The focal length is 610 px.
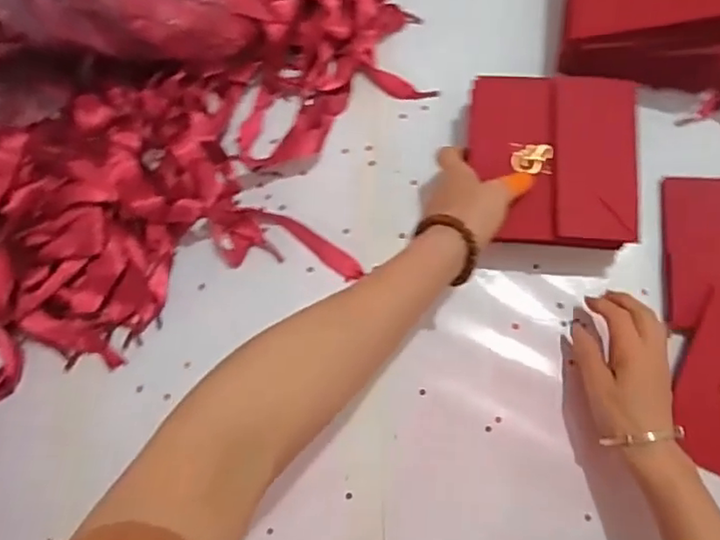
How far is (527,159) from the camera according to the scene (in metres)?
0.49

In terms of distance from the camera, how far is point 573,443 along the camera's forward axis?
490 mm

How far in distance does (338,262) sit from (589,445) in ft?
0.86

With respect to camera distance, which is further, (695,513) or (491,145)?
(491,145)

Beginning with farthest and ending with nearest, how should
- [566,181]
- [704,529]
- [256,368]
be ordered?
[566,181] > [704,529] > [256,368]

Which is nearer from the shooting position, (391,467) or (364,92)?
(391,467)

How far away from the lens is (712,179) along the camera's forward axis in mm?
516

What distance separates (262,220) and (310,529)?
0.26 m

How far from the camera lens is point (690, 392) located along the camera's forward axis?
19.06 inches

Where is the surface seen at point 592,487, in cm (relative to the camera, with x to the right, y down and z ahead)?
(19.1, 17.8, 48.2)

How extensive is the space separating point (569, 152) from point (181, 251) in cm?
34.5

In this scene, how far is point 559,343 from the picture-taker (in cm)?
50.6

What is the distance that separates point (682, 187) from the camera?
517mm

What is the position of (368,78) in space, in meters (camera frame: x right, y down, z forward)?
(0.011, -0.179, 0.566)

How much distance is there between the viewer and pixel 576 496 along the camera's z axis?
48.3 cm

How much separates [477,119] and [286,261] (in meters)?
0.21

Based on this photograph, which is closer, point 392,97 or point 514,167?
point 514,167

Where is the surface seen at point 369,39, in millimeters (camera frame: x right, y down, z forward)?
(12, -221, 580)

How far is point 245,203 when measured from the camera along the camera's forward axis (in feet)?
1.85

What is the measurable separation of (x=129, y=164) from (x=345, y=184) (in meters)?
0.18

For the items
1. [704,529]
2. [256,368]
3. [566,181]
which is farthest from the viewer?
[566,181]

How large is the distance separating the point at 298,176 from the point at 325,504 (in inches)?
11.07

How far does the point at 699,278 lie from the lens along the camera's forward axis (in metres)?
0.49
